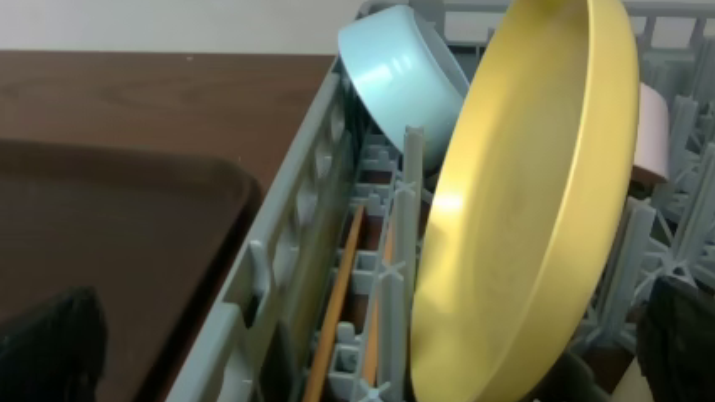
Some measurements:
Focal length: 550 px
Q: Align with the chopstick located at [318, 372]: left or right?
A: That's left.
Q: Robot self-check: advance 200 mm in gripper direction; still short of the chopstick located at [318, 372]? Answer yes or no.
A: no
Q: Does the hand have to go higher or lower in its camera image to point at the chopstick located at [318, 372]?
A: Go down to aim at the chopstick located at [318, 372].
